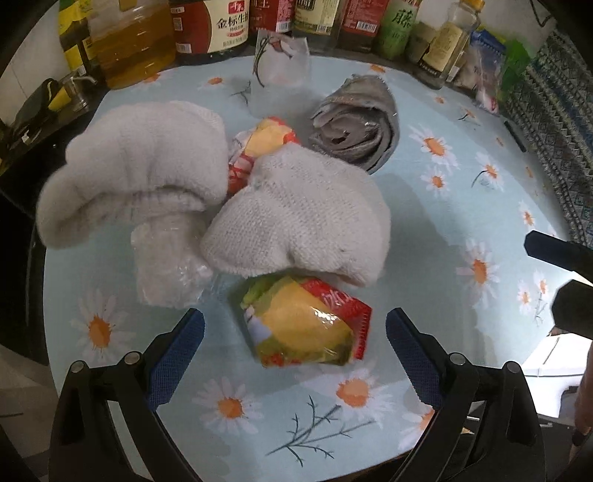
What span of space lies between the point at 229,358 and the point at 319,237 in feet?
0.288

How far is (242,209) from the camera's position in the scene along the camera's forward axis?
3.30 inches

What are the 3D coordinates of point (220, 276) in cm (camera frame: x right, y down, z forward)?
(-4.5, 1.7, 13.0)

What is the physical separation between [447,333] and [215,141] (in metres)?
0.191

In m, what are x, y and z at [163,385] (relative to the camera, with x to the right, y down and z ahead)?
(-0.049, 0.051, 0.062)

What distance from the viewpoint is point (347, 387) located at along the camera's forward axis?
11.8 cm

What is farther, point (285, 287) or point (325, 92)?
point (325, 92)

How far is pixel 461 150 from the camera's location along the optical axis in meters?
0.203

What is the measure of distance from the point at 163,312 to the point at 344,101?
6.49 inches

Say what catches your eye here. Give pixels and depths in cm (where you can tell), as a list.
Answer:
- daisy tablecloth (463,207): 17.3 cm
- clear plastic wrapper (166,263)
- rolled silver foil sheet (355,129): 12.0 cm

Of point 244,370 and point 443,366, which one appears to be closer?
point 443,366

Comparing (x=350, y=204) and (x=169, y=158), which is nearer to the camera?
(x=169, y=158)

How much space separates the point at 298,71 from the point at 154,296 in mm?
178

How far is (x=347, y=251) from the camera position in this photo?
0.282ft

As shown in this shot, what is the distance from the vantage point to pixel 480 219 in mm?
174

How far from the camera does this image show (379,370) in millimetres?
123

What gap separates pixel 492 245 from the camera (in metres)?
0.167

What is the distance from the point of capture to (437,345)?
0.240 ft
